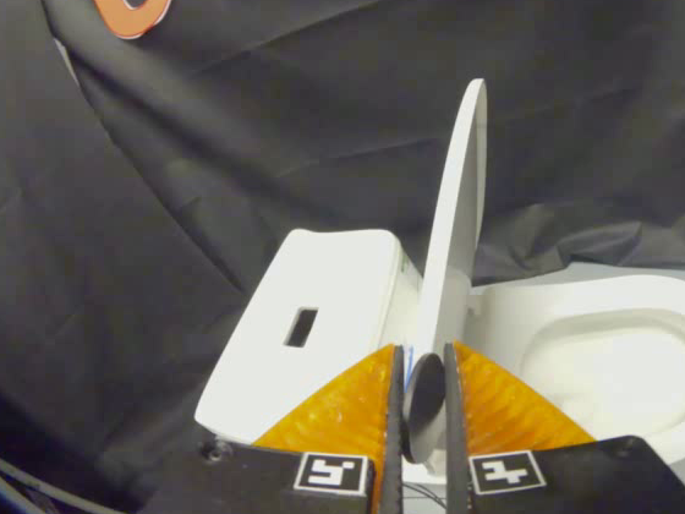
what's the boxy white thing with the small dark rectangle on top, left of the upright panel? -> It's the toilet's tank.
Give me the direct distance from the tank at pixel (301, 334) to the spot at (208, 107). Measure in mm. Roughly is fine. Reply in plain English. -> The distance of the tank at pixel (301, 334) from the spot at (208, 107) is about 848mm.
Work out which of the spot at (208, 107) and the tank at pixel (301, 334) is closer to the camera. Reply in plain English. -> Of the two, the spot at (208, 107) and the tank at pixel (301, 334), the one nearest the camera is the tank at pixel (301, 334).
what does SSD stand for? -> Solid-state drive
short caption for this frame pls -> Gripper at a raised toilet lid
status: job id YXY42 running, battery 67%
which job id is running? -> The running job id is YXY42.
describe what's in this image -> An orange-fingered gripper is at the raised lid of a white toilet, with a dark cloth hung behind it.
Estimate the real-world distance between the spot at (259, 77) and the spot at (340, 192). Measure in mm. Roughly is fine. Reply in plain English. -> The segment joining the spot at (259, 77) and the spot at (340, 192) has a length of 443mm.
